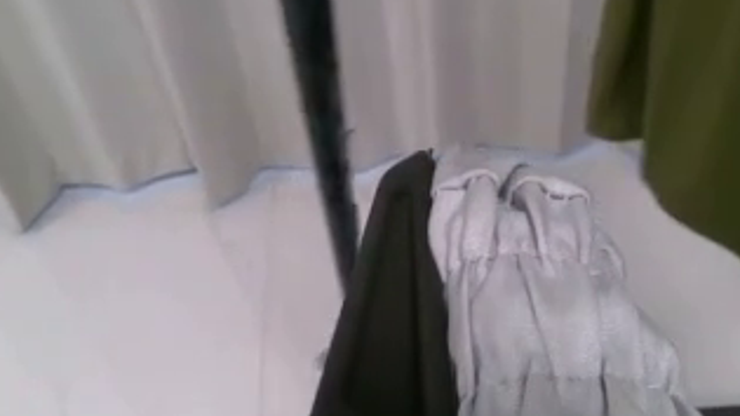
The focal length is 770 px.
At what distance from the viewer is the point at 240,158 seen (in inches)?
53.99

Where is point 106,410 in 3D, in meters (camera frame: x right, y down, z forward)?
(-0.386, 0.296, 1.114)

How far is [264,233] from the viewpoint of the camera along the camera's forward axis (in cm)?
134.6

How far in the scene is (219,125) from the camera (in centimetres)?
130.6

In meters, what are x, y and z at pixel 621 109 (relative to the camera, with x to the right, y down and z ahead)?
(0.263, -0.104, 0.795)

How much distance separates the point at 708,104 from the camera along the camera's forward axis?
0.650 metres

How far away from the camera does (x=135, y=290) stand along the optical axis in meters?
1.273

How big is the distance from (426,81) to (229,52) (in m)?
0.327

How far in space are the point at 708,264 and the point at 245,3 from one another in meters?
0.844

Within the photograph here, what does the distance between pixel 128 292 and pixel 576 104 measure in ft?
2.715

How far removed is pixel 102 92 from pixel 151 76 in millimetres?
89

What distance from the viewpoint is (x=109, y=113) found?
129.2 centimetres

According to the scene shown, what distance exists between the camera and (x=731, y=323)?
1132mm

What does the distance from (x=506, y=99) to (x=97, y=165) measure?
745 mm

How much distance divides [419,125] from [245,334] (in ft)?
1.531

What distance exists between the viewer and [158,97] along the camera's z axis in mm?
1286

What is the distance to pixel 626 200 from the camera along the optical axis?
1328 millimetres

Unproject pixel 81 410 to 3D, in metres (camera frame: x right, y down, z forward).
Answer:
(-0.426, 0.297, 1.118)
